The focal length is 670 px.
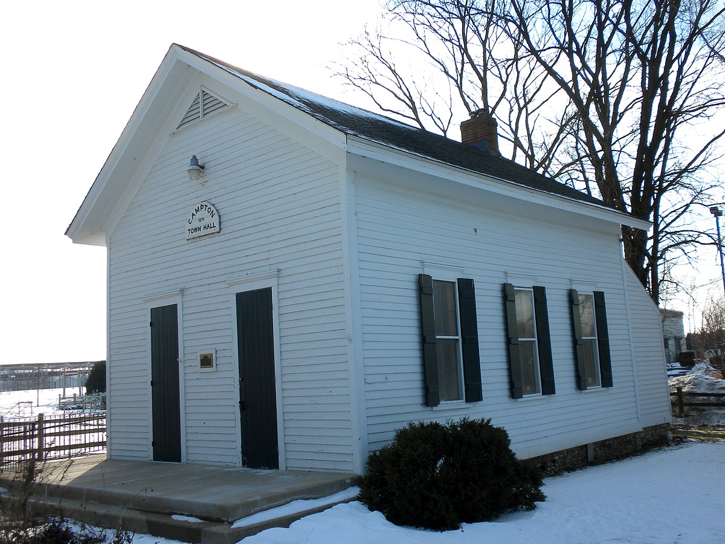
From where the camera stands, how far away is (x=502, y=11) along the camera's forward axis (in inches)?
943

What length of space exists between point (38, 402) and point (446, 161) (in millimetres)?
36793

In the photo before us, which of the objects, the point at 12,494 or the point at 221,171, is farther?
the point at 221,171

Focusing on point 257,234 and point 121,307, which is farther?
point 121,307

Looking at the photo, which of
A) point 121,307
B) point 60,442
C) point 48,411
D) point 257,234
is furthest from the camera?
point 48,411

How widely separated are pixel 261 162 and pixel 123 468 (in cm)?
533

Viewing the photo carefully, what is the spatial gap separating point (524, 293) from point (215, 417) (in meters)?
5.73

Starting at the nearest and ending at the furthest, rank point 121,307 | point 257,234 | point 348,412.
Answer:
point 348,412
point 257,234
point 121,307

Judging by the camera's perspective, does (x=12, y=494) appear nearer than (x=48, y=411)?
Yes

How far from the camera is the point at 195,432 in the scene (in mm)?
10555

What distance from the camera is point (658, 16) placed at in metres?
21.2

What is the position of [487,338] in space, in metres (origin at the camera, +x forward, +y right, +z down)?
(10.82, 2.02, 1.07)

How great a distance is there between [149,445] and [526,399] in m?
6.48

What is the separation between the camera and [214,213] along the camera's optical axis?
10625mm

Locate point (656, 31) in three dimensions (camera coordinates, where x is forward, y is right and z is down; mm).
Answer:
(21531, 9424, -7719)

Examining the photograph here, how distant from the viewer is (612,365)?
14.1 metres

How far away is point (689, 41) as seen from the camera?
2156 centimetres

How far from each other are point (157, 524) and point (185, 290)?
15.1 feet

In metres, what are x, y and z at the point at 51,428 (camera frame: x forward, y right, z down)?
(17.34, -8.04, 4.05)

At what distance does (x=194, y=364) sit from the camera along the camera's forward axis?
35.0 feet

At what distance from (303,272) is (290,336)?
91 cm

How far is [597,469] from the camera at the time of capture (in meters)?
12.2

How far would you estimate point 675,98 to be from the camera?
21.8m
